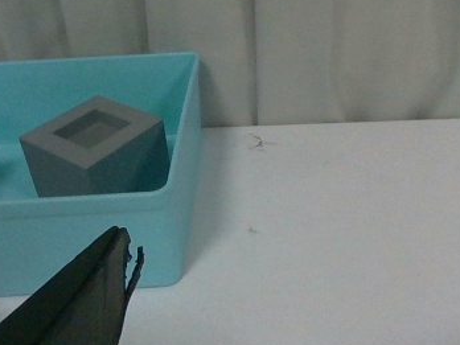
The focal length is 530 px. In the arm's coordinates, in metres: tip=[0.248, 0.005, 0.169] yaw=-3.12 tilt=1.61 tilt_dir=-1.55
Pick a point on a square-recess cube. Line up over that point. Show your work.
Square-recess cube: at (99, 147)
Going straight down, the gripper lands: below the picture
Error right in the picture ≈ -0.166 m
Error up in the picture ≈ 0.303 m
Picture right, in the arm's axes = (cos(yaw), sin(yaw)) = (cos(-3.12), sin(-3.12)) = (-1.000, -0.022)
Picture up, in the arm's axes = (-sin(yaw), cos(yaw)) = (0.022, -1.000)
Move = error right × picture right + error up × picture up = -0.166 × (-1.000, -0.022) + 0.303 × (0.022, -1.000) = (0.173, -0.299) m
Goal = tip + move = (0.248, 0.005) + (0.173, -0.299) = (0.421, -0.294) m
Distance to move = √(0.173² + (-0.299)²) = 0.345 m
Lined up before moving (within 0.02 m)? 0.345 ≥ 0.02, so no
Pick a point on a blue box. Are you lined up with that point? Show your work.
Blue box: at (0, 245)
Going straight down, the gripper lands: below the picture
Error right in the picture ≈ -0.218 m
Error up in the picture ≈ 0.215 m
Picture right, in the arm's axes = (cos(yaw), sin(yaw)) = (cos(-3.12), sin(-3.12)) = (-1.000, -0.022)
Picture up, in the arm's axes = (-sin(yaw), cos(yaw)) = (0.022, -1.000)
Move = error right × picture right + error up × picture up = -0.218 × (-1.000, -0.022) + 0.215 × (0.022, -1.000) = (0.223, -0.210) m
Goal = tip + move = (0.248, 0.005) + (0.223, -0.210) = (0.471, -0.205) m
Distance to move = √(0.223² + (-0.210)²) = 0.306 m
Lined up (within 0.02 m)? 0.306 ≥ 0.02, so no
